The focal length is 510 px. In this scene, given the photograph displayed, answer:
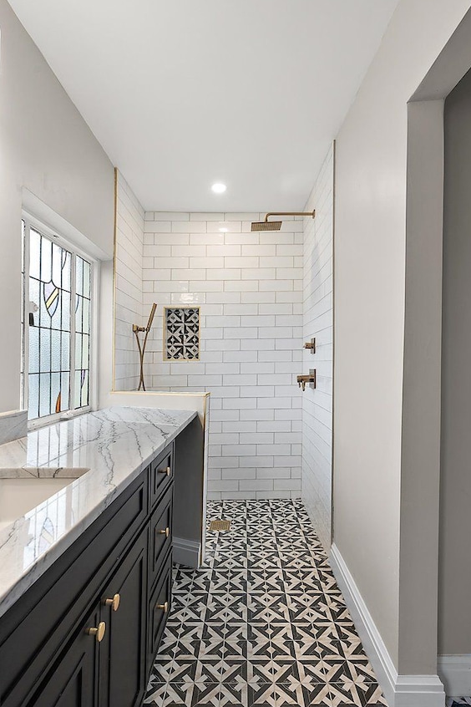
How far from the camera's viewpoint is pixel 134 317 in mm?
4282

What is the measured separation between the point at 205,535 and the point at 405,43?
2.97 metres

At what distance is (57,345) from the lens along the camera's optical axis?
291 centimetres

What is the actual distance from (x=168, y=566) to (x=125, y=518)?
0.98 meters

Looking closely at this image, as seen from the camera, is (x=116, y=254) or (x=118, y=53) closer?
(x=118, y=53)

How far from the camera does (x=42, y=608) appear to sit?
845 millimetres

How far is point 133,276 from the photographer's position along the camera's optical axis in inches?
165

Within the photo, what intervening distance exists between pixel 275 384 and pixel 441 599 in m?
2.78

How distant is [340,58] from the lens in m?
2.29

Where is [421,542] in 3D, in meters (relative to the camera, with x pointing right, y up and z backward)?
(0.66, -0.67, -1.81)

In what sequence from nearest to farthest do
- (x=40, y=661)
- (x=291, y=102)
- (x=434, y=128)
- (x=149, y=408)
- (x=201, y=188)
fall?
(x=40, y=661) < (x=434, y=128) < (x=291, y=102) < (x=149, y=408) < (x=201, y=188)

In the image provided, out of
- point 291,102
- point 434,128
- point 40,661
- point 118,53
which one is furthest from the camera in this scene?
point 291,102

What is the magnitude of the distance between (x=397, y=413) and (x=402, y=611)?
2.29ft

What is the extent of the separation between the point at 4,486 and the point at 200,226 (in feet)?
11.5

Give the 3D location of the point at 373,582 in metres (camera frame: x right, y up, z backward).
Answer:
(0.59, -0.97, -2.15)

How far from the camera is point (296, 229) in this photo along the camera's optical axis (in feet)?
15.0

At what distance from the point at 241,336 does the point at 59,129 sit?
2466 mm

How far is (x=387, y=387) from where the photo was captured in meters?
2.00

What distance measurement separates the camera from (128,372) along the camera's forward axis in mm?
4058

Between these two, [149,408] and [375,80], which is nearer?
[375,80]

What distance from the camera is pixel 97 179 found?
3145 millimetres

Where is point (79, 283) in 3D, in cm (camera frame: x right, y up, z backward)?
(-101, 45, -331)

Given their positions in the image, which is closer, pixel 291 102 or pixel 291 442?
pixel 291 102
